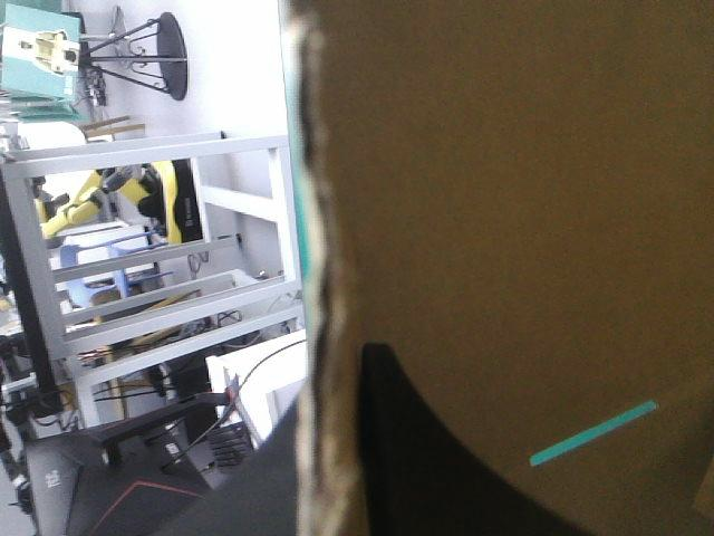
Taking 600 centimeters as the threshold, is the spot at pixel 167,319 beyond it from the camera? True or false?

False

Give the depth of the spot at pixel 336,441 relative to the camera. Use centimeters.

8.1 centimeters from the camera.

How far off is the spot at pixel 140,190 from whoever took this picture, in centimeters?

It's roughly 412.7 centimeters from the lens.

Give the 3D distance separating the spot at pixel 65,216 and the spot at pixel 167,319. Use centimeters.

I get 162.0 centimeters.

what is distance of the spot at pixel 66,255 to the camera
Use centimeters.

The spot at pixel 66,255 sits about 409.2 centimeters away.

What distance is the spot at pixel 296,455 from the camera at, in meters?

Approximately 0.076 meters.

